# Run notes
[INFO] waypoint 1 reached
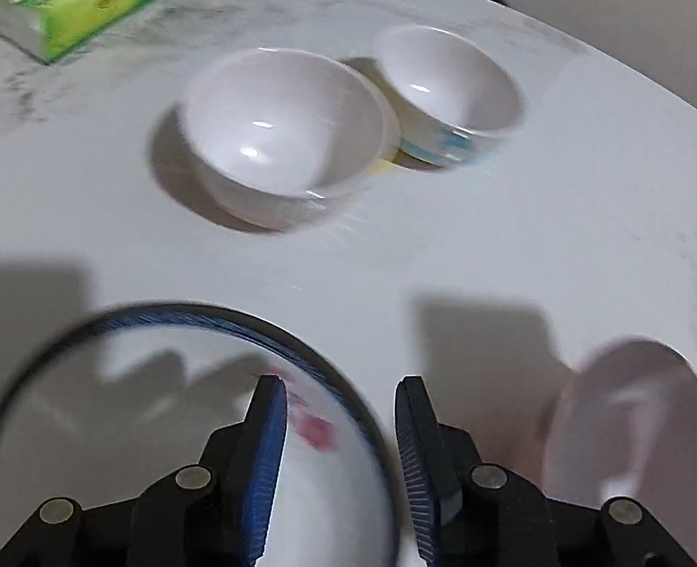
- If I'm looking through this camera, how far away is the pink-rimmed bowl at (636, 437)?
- About 230 mm
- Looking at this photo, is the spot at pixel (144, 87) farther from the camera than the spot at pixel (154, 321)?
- Yes
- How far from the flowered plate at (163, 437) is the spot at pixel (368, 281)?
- About 146 mm
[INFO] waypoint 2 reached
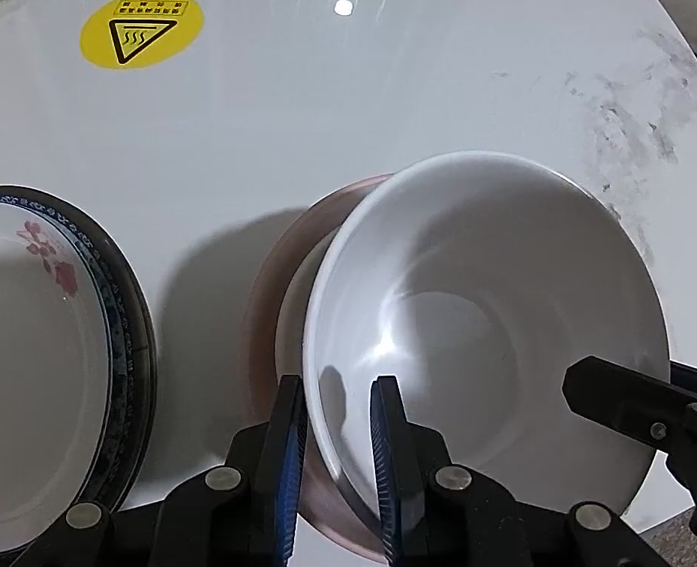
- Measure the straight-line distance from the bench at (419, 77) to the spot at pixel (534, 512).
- About 312 mm
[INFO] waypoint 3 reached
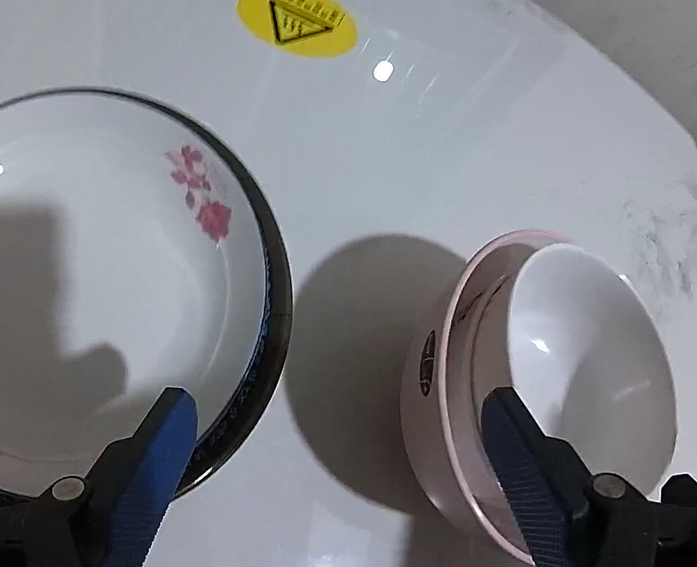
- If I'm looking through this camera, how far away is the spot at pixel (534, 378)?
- About 214 mm
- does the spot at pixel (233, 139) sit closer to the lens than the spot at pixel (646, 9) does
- Yes
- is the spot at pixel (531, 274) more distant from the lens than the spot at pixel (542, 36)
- No
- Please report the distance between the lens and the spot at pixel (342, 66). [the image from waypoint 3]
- About 312 mm
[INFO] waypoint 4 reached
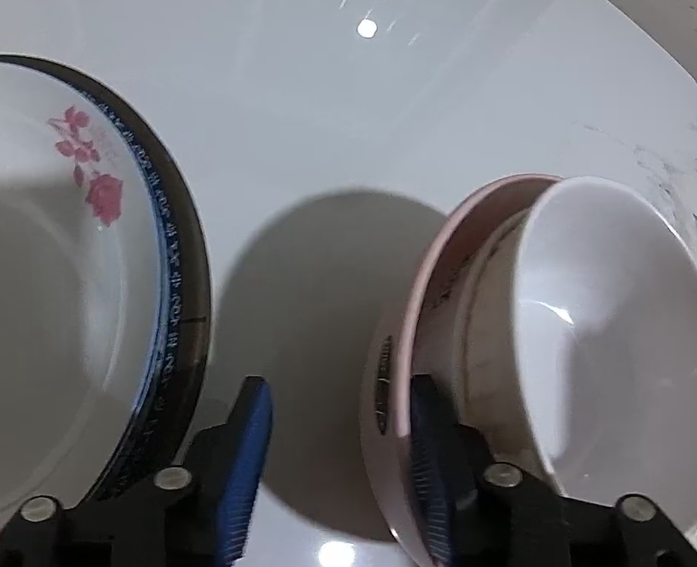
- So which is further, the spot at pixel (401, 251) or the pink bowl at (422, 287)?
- The spot at pixel (401, 251)
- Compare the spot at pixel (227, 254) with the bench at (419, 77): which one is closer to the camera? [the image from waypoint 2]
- The spot at pixel (227, 254)
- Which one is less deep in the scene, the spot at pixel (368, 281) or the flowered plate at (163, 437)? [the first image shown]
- The flowered plate at (163, 437)
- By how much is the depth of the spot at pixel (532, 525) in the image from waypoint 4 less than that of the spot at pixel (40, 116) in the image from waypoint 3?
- 104 mm
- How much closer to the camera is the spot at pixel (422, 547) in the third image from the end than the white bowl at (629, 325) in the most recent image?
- 87 mm
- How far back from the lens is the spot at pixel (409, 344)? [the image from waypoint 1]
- About 264 mm
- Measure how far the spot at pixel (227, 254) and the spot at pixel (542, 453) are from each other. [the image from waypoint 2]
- About 181 mm
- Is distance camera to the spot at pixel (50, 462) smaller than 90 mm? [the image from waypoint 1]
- No
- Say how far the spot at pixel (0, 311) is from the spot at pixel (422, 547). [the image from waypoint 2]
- About 238 mm
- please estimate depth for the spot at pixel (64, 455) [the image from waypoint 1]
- About 178 mm
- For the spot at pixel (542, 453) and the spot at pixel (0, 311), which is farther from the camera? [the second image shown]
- The spot at pixel (0, 311)
